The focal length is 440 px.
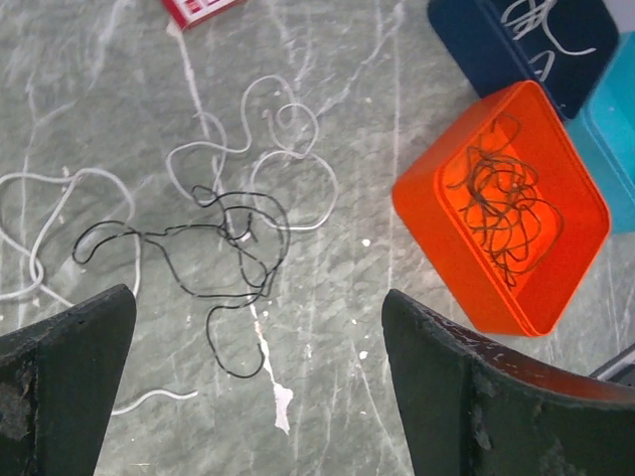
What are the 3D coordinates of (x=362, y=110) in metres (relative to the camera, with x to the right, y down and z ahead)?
(0.040, -0.115, 0.398)

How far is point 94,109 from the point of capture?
0.905 feet

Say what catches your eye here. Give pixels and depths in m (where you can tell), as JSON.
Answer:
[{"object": "orange tray", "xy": [438, 255], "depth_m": 0.404}, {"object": "loose cables", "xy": [236, 234]}]

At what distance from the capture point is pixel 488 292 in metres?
0.393

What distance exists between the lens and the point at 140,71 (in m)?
0.295

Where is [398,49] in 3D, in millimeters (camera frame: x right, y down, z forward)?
(77, -182, 430)

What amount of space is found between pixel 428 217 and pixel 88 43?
292 mm

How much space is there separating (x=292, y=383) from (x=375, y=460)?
10.4 cm

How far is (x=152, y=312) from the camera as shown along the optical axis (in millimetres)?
281

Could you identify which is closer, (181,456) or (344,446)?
(181,456)

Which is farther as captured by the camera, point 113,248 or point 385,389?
point 385,389

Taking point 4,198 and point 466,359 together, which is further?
point 4,198

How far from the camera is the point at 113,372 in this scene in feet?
0.401

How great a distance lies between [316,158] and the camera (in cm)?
36.5

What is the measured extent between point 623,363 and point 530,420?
62.0 centimetres

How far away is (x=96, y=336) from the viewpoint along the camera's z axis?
0.110 meters

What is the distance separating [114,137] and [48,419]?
236mm

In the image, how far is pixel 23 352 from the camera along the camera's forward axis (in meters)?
0.080
